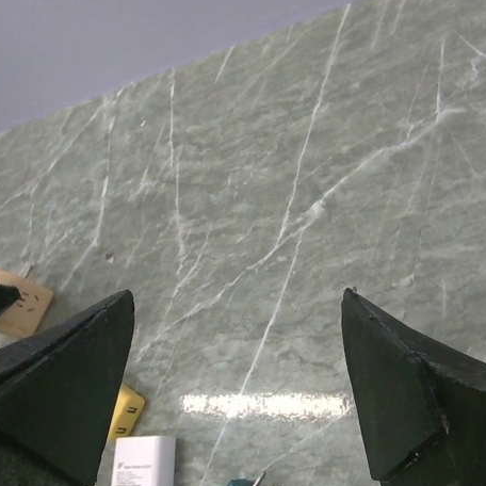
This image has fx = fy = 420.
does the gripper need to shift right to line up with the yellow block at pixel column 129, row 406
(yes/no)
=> no
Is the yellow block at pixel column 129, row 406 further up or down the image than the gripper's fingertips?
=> down
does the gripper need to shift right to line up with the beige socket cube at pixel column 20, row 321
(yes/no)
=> no
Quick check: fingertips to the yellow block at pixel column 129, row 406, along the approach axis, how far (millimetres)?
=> 40 mm
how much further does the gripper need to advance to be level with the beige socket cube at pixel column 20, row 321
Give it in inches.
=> 5.6 in
